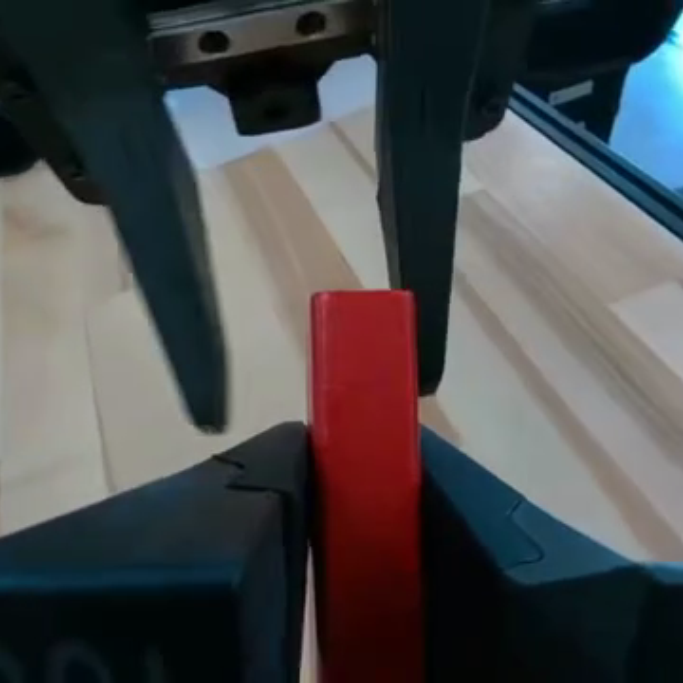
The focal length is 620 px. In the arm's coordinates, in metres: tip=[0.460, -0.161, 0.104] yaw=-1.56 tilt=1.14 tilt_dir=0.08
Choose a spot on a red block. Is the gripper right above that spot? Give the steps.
Red block: pixel (363, 321)
Going straight down, the gripper lands at: (347, 455)
Error right in the picture ~ 0.005 m
Error up in the picture ~ -0.002 m
Picture right, in the arm's axes = (cos(yaw), sin(yaw)) = (cos(-1.56), sin(-1.56)) = (0.011, -1.000)
Picture up, in the arm's axes = (-sin(yaw), cos(yaw)) = (1.000, 0.011)
Move = error right * picture right + error up * picture up = 0.005 * (0.011, -1.000) + (-0.002) * (1.000, 0.011) = (-0.002, -0.005) m
Target = tip + move = (0.460, -0.161) + (-0.002, -0.005) = (0.458, -0.166) m
Length of the move = sqrt((-0.002)**2 + (-0.005)**2) = 0.005 m
Lined up (within 0.02 m)? 0.005 < 0.02, so yes
